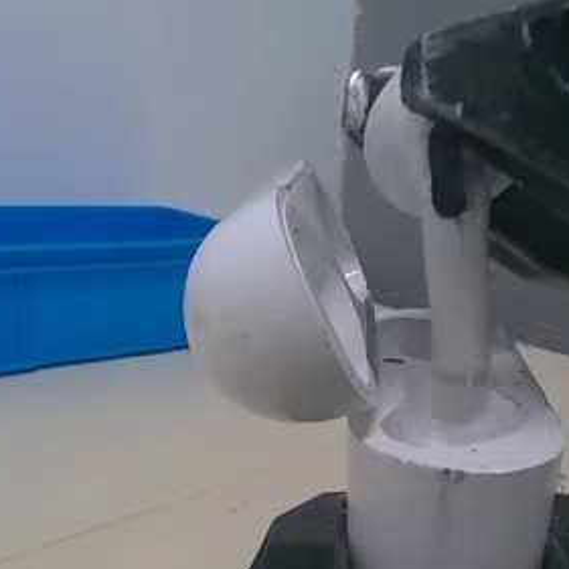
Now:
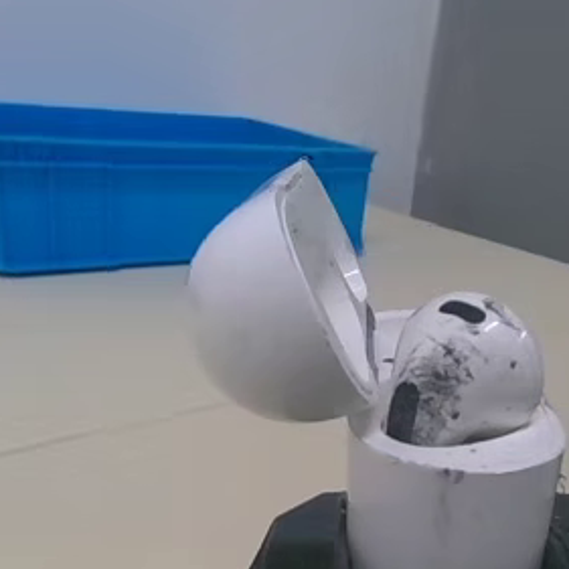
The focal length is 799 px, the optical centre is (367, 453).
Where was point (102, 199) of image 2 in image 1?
[15, 302]
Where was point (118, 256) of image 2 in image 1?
[34, 357]
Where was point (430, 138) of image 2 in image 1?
[345, 218]
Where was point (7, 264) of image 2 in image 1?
out of view
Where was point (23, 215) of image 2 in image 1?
out of view
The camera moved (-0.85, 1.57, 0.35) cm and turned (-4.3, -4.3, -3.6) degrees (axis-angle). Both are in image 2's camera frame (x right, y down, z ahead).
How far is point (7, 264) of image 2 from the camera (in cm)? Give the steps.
In image 1: out of view, so can't triangulate
Depth by eye ≈ 48.4 cm
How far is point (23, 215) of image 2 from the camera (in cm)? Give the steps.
In image 1: out of view, so can't triangulate
Depth by eye ≈ 47.8 cm
